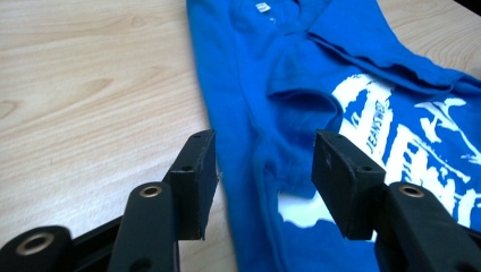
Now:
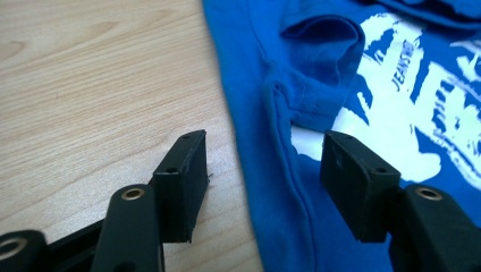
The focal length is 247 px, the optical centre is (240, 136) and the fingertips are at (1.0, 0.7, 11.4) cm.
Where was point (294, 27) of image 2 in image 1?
[280, 93]
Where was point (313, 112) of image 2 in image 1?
[298, 183]
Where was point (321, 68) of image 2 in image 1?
[305, 138]
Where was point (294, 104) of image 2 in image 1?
[281, 175]
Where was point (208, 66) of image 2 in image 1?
[199, 128]
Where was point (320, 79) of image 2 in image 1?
[304, 150]
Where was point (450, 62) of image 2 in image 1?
[415, 124]
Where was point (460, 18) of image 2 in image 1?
[422, 83]
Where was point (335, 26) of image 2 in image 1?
[316, 99]
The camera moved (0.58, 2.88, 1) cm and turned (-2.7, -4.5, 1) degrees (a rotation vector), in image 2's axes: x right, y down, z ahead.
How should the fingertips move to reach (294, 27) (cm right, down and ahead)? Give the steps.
In image 1: (280, 93)
Lens distortion: small
Without the rotation = (280, 93) rotated by (2.7, 4.5, -1) degrees = (300, 79)
Parallax in y = 79 - 27 = 52 px
Pixels from centre = 79 - 136 = -57 px
Depth = (focal length * move down - pixels from centre * move ahead) / parallax = (247 * 2.88 - (-57) * 1) / 52 = (711.36 - (-57)) / 52 = 768.36 / 52 = 14.8 cm
Right of the camera = (x - centre x) * depth / focal length = (294 - 240) * 14.8 / 247 = 3.2 cm
Down from the camera = (y - centre y) * depth / focal length = (27 - 136) * 14.8 / 247 = -6.5 cm
From the fingertips = (right, down, depth) - fingertips = (3.2, -6.5, 14.8) - (1.0, 0.7, 11.4) = (2.2, -7.2, 3.4) cm
Would the fingertips close on that exact spot? no
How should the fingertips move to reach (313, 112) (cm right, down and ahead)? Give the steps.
In image 1: (298, 183)
Lens distortion: small
Without the rotation = (298, 183) rotated by (2.7, 4.5, -1) degrees = (319, 171)
Parallax in y = 171 - 112 = 59 px
Pixels from centre = 171 - 136 = 35 px
Depth = (focal length * move down - pixels from centre * move ahead) / parallax = (247 * 2.88 - 35 * 1) / 59 = (711.36 - 35) / 59 = 676.36 / 59 = 11.5 cm
Right of the camera = (x - centre x) * depth / focal length = (313 - 240) * 11.5 / 247 = 3.4 cm
Down from the camera = (y - centre y) * depth / focal length = (112 - 136) * 11.5 / 247 = -1.1 cm
From the fingertips = (right, down, depth) - fingertips = (3.4, -1.1, 11.5) - (1.0, 0.7, 11.4) = (2.4, -1.8, 0.1) cm
Would the fingertips close on that exact spot? maybe
